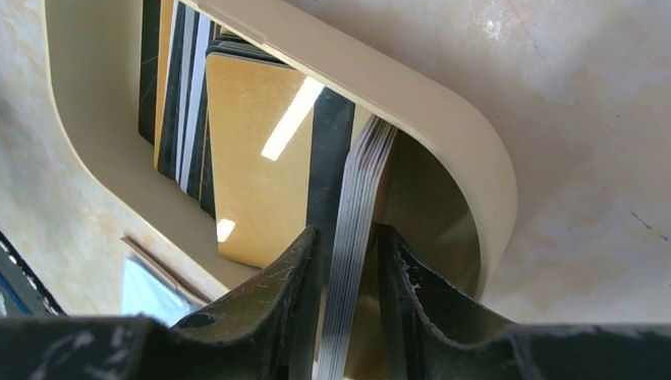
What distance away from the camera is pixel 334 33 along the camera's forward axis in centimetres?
13.6

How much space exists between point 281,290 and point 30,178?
0.354 m

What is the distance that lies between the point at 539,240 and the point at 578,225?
0.014 m

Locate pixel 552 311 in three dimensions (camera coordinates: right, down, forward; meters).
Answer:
(0.075, 0.042, 0.148)

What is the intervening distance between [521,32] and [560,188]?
4.8 cm

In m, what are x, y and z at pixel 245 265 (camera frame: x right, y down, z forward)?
(-0.036, 0.030, 0.183)

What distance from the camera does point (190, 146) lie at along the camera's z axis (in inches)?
7.12

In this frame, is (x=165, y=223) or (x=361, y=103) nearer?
(x=361, y=103)

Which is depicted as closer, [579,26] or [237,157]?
[579,26]

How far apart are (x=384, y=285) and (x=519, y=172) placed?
0.182ft

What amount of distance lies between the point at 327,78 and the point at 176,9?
82 millimetres

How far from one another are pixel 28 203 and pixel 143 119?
0.240m

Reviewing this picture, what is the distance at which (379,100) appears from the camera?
105mm

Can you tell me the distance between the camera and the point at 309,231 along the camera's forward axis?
134mm

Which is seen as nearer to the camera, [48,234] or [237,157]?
[237,157]

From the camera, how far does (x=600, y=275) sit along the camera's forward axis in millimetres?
134

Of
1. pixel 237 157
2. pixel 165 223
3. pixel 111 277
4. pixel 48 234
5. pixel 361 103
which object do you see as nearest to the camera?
pixel 361 103

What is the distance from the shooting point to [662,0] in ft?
0.326

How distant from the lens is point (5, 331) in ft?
0.113

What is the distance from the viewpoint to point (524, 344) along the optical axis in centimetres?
3.4

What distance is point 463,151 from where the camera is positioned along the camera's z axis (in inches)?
4.13

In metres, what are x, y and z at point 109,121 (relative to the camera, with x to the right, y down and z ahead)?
(-0.105, -0.032, 0.210)

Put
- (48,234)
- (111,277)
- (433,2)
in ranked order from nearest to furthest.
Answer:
(433,2)
(111,277)
(48,234)
